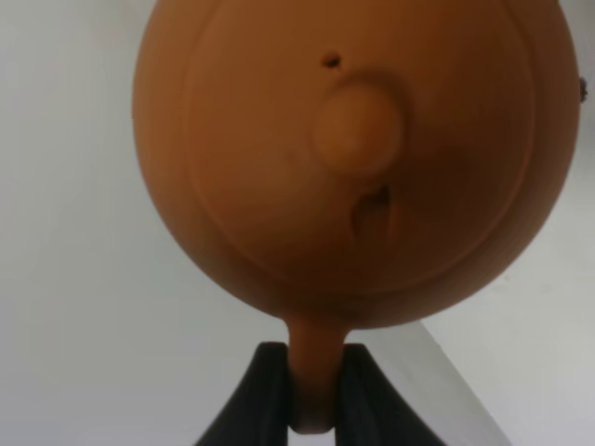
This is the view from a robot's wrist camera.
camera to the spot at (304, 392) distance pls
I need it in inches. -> 4 inches
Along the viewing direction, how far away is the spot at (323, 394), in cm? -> 10 centimeters
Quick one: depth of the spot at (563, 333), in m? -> 0.26 meters
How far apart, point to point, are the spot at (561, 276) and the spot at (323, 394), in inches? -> 7 inches
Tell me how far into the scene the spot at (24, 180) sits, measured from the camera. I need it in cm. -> 37 centimeters
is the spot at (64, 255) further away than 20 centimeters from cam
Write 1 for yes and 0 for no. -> 1
